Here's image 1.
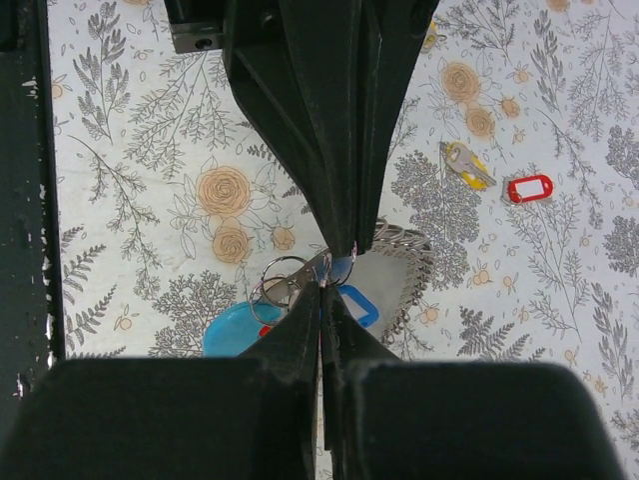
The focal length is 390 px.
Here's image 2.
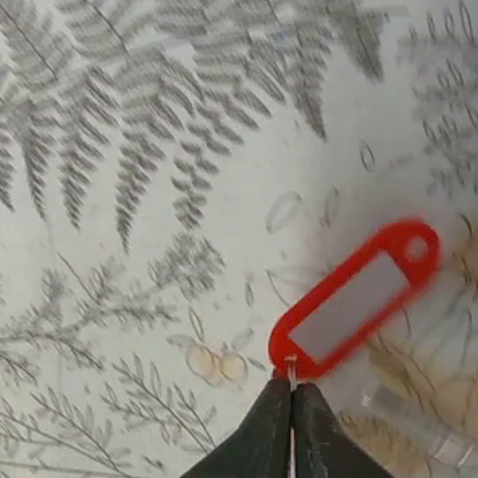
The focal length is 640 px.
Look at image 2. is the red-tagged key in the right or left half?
right
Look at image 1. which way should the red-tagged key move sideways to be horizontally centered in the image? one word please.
left
